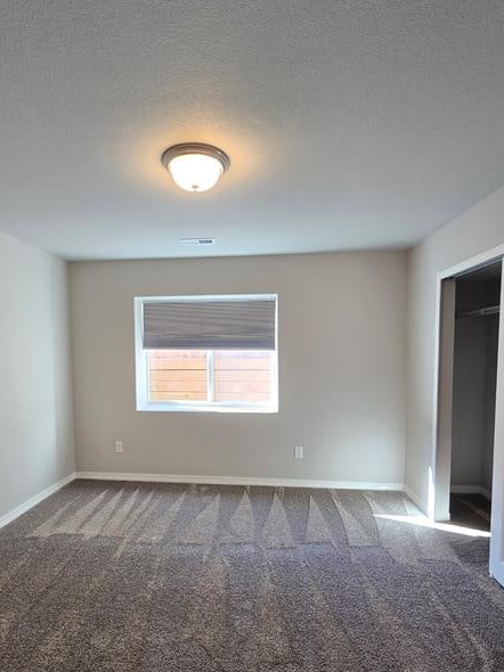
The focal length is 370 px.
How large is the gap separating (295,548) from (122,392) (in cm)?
253

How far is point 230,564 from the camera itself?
2458 mm

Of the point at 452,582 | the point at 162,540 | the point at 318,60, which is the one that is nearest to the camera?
the point at 318,60

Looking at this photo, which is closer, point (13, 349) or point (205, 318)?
point (13, 349)

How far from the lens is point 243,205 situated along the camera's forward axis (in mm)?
2732

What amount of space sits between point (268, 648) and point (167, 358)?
312cm

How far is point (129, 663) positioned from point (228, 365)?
9.66 feet

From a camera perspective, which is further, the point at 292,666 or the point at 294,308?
the point at 294,308

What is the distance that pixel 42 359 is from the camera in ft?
12.1

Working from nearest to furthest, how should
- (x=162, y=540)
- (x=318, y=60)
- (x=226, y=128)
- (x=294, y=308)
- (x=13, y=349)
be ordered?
(x=318, y=60) < (x=226, y=128) < (x=162, y=540) < (x=13, y=349) < (x=294, y=308)

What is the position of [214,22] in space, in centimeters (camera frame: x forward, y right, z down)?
(126, -12, -96)

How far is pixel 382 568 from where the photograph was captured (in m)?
2.45

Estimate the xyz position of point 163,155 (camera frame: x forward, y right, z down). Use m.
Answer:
(1.99, -0.46, -0.91)

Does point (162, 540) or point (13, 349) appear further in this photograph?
point (13, 349)

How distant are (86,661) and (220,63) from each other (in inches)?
103

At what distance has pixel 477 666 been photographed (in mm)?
1661

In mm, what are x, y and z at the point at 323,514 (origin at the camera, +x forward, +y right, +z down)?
(3302, 646, 1644)

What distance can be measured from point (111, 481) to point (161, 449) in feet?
2.26

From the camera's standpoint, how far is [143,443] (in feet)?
13.5

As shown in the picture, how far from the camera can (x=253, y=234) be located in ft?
11.1

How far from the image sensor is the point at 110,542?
270cm

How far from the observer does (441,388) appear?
327 centimetres

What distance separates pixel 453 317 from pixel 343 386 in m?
1.24
